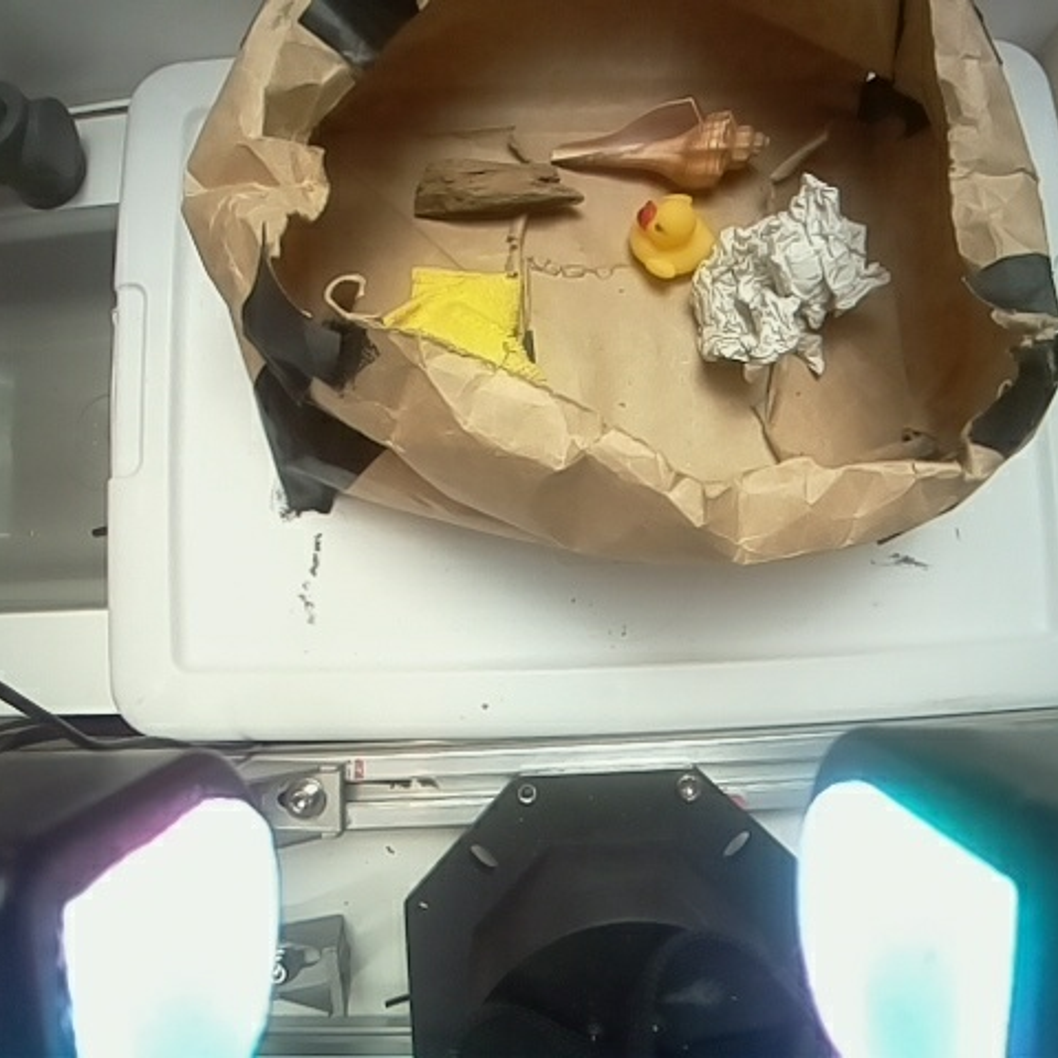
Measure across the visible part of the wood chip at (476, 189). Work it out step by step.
True span ≈ 6.6 cm
Endpoints: (415, 189), (576, 189)
Span in the image = 576 - 415 = 161 px
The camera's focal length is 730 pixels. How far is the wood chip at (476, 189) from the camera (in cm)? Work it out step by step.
Distance = focal length × true span / span in the image = 730 × 6.6 / 161 = 29.9 cm
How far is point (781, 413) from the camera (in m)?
0.294
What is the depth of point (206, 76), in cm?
30.4
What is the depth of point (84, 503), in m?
0.316
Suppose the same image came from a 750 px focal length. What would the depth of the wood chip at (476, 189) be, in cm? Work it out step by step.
Distance = focal length × true span / span in the image = 750 × 6.6 / 161 = 30.7 cm
